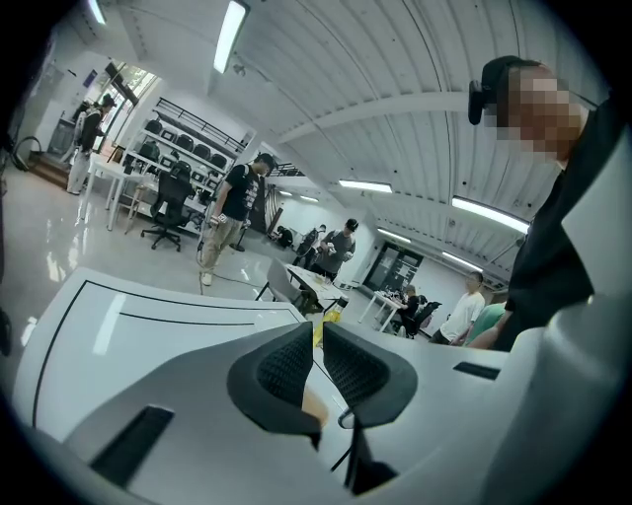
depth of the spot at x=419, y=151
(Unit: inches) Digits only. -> 71.2
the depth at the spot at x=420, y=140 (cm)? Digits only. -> 161.2
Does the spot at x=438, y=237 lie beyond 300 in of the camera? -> no
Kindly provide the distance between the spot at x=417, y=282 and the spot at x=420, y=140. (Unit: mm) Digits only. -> 4923
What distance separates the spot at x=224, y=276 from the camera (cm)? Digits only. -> 220.1
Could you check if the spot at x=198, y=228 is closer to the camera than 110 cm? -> no
